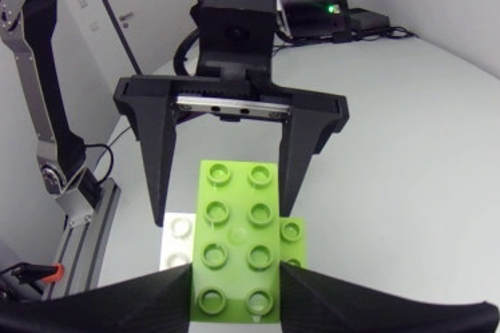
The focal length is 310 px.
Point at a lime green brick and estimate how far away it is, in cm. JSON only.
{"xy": [238, 224], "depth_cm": 11.9}
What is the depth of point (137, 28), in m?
2.393
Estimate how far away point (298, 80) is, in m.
0.705
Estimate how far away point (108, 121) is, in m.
2.481
